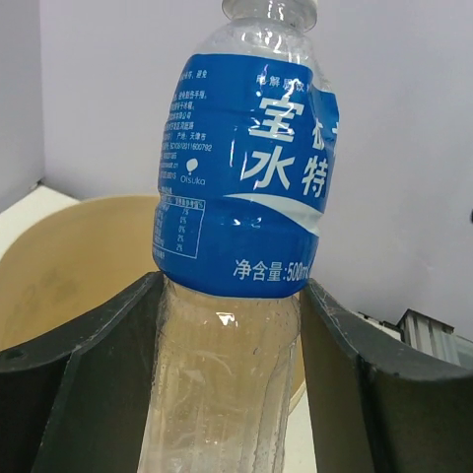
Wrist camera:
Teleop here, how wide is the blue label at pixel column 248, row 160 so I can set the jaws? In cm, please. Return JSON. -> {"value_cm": 5.7}
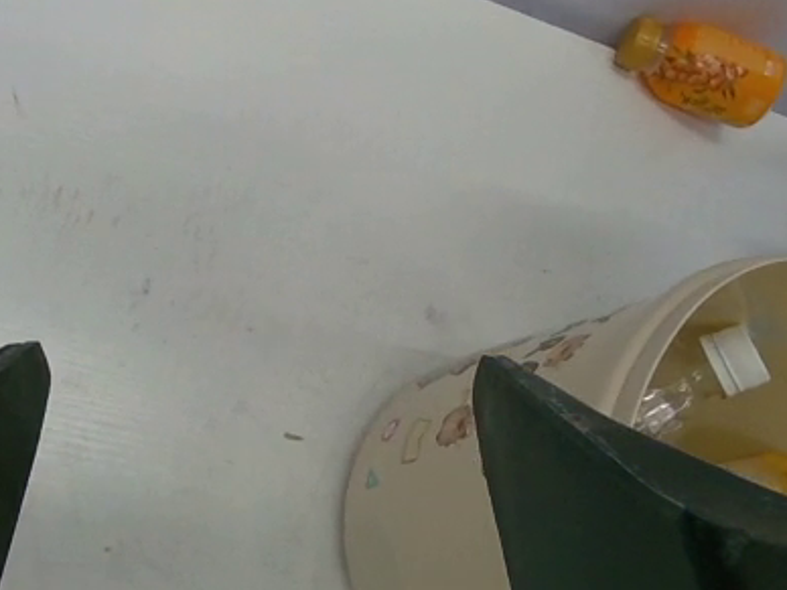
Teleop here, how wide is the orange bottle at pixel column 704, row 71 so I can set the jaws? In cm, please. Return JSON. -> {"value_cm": 6.6}
